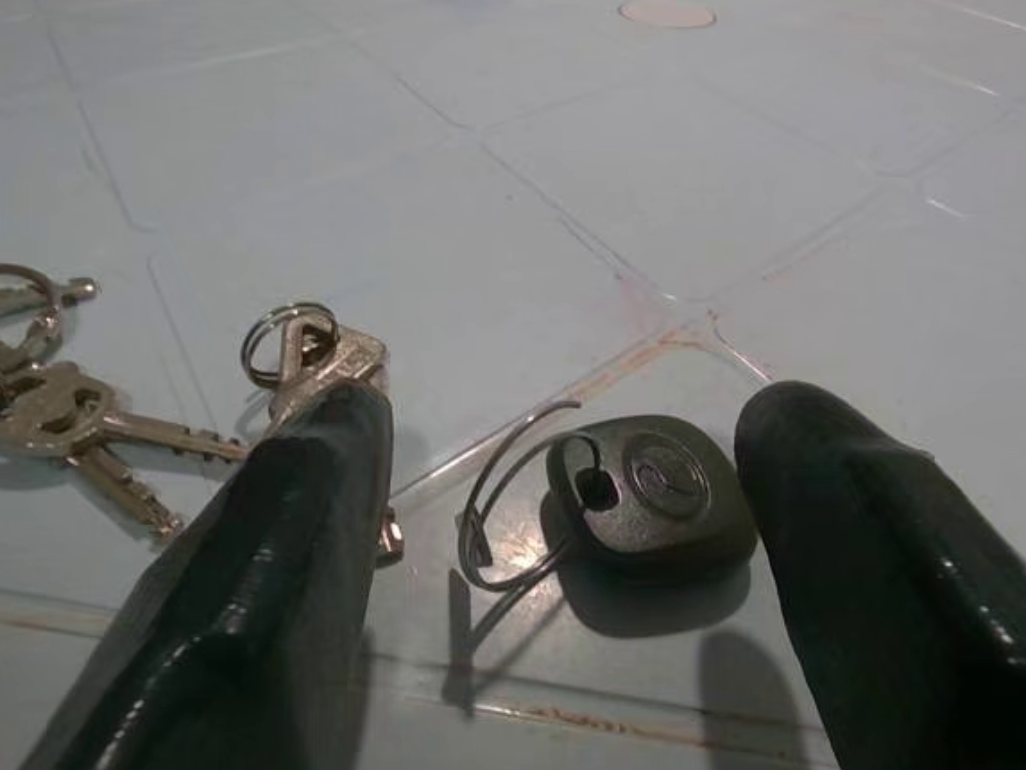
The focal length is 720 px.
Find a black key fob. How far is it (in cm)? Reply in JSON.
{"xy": [661, 514], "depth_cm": 11.2}
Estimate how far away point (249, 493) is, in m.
0.07
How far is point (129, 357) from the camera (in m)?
0.15
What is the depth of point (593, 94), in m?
0.26
